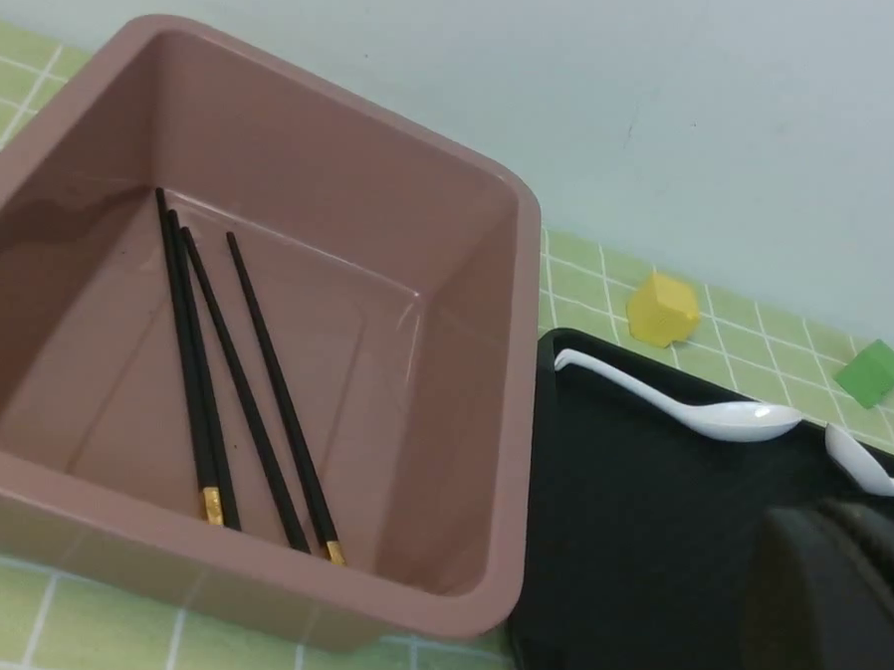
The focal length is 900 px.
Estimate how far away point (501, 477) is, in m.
0.347
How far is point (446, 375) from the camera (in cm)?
45.0
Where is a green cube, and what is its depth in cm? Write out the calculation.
Location: (877, 367)
Edge pixels: (855, 356), (889, 391)
Span in pixels = √((889 − 855)² + (391 − 356)²) = 49 px
Real span ≈ 3.6 cm
Depth = focal length × real span / span in pixels = 900 × 3.6 / 49 = 66.1 cm
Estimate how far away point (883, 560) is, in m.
0.102
